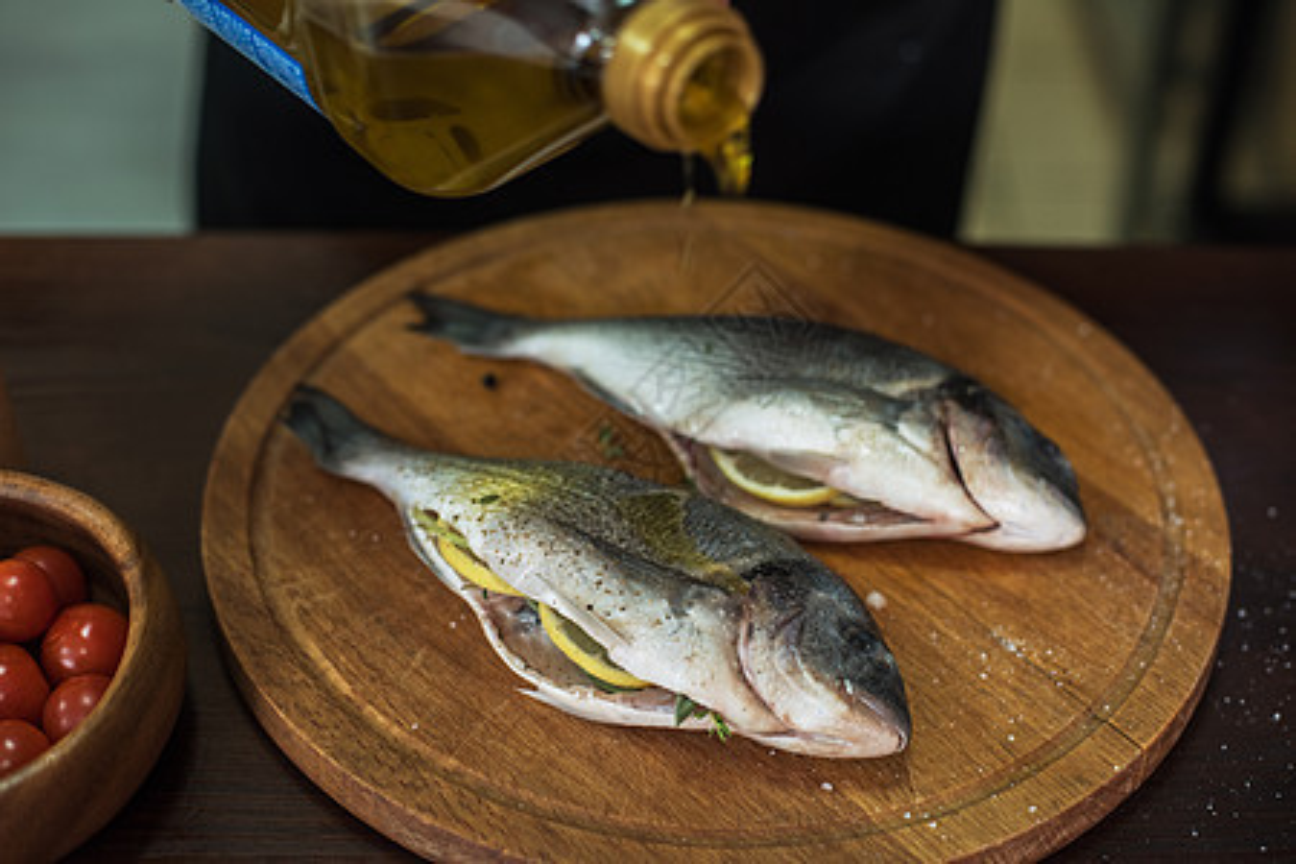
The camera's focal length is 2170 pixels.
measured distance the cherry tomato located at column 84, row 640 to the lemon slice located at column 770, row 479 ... 25.9cm
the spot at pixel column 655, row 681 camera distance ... 71.8cm
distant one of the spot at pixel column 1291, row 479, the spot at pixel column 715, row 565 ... The spot at pixel column 1291, row 479
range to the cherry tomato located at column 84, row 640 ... 72.2cm
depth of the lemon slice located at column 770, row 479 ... 82.0cm
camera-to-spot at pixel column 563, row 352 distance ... 87.0cm
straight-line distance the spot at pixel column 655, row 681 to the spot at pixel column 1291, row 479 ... 30.3cm
